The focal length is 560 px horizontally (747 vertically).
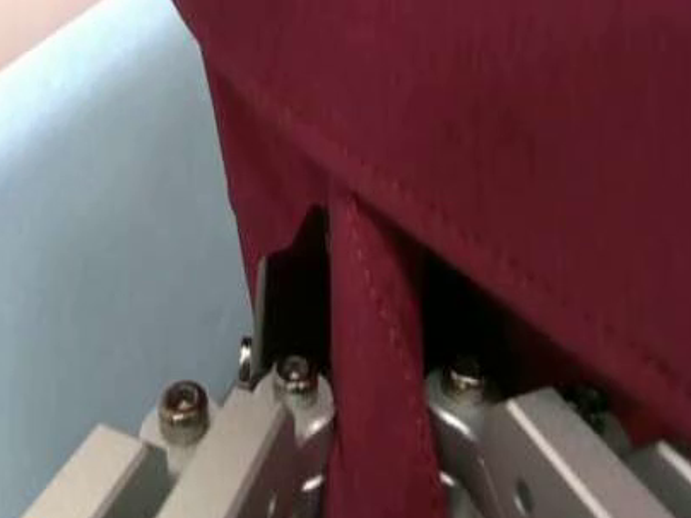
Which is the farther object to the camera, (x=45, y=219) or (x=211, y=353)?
(x=211, y=353)

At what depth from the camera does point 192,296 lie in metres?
0.679

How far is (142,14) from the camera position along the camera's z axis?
0.596 m

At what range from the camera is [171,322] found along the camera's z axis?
0.657 m

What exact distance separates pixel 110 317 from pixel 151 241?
78mm

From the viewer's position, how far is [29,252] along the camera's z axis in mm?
496

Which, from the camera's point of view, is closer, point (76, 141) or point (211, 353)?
point (76, 141)

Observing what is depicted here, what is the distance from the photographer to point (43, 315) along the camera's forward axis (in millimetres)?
517

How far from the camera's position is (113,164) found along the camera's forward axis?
55.8 centimetres

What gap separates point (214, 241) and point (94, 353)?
18.5cm

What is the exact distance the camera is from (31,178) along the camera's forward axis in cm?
49.1

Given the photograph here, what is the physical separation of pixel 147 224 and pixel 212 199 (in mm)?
98

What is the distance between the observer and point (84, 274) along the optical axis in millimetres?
549

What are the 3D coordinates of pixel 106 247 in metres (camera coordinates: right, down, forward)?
(-0.255, -0.009, 0.566)

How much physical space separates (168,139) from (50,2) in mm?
176

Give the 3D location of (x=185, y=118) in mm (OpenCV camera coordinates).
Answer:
(-188, -123, 629)
